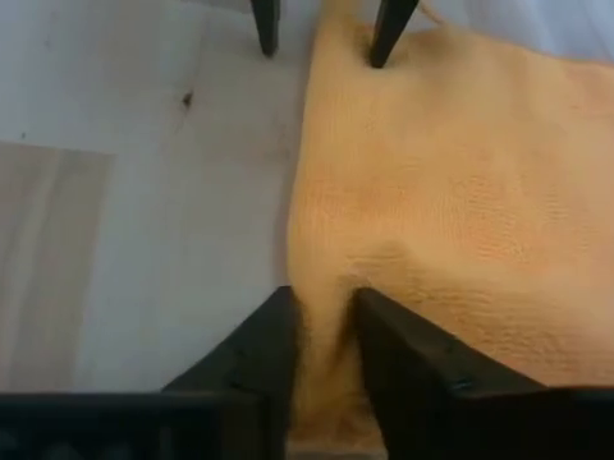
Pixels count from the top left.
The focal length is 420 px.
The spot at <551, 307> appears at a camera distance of 11 cm.
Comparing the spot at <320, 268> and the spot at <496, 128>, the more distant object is the spot at <496, 128>.
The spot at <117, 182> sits 11 cm from the camera.
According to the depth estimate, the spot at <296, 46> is 13 cm from the camera.
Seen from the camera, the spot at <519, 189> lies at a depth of 13 cm.
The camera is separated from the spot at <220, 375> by 6 cm.
